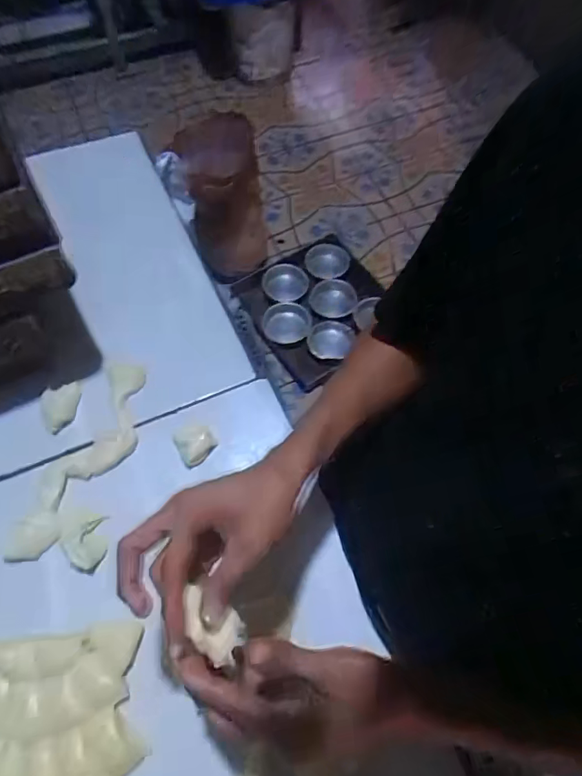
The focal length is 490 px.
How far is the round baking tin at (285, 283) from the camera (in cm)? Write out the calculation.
Endpoints: (261, 283), (309, 283)
Actual size ≈ 17.2 cm
Size in the image = 309 - 261 = 48 px
Distance = focal length · actual size / size in the image = 490 · 17.2 / 48 = 175.6 cm
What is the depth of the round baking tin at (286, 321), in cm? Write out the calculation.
Endpoints: (261, 323), (312, 323)
Actual size ≈ 17.4 cm
Size in the image = 312 - 261 = 51 px
Distance = focal length · actual size / size in the image = 490 · 17.4 / 51 = 167.2 cm
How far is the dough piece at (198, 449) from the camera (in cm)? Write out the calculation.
Endpoints: (178, 453), (213, 434)
Actual size ≈ 4.5 cm
Size in the image = √((213 - 178)² + (453 - 434)²) = 40 px
Distance = focal length · actual size / size in the image = 490 · 4.5 / 40 = 55.1 cm
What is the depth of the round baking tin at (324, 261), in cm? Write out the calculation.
Endpoints: (304, 261), (350, 261)
Actual size ≈ 17.0 cm
Size in the image = 350 - 304 = 46 px
Distance = focal length · actual size / size in the image = 490 · 17.0 / 46 = 181.1 cm
